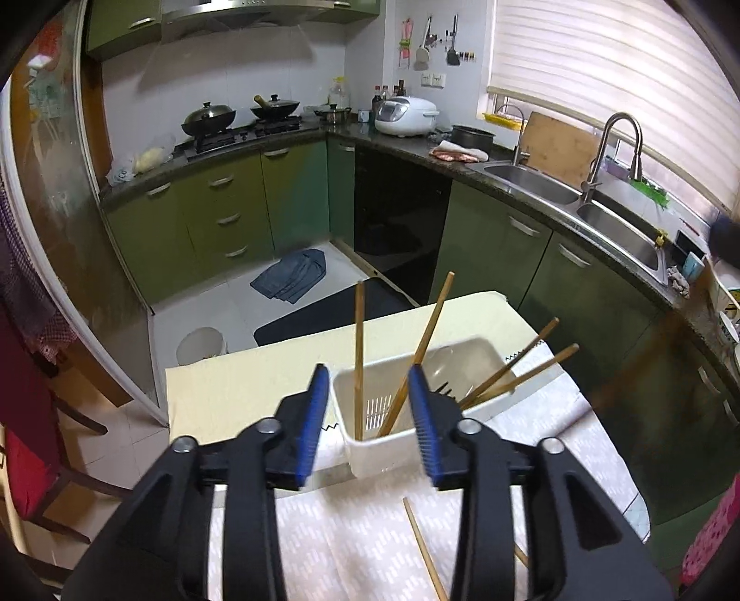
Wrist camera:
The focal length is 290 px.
Operator: At what distance from the camera does the point at column 405, row 167 appear (m)? Just the number.
Robot: 1.07
Operator: Relative to the camera, is the point at column 410, row 72 nearer than the point at column 329, row 106? Reply YES or NO.
Robot: YES
Operator: I need to know if the point at column 213, row 288 is closer than 1m to the camera. Reply YES or NO.
Robot: NO
Operator: Judging from the image, how far is the point at column 539, row 325 from the point at column 329, row 106 (m)? Just the number.
Robot: 1.81
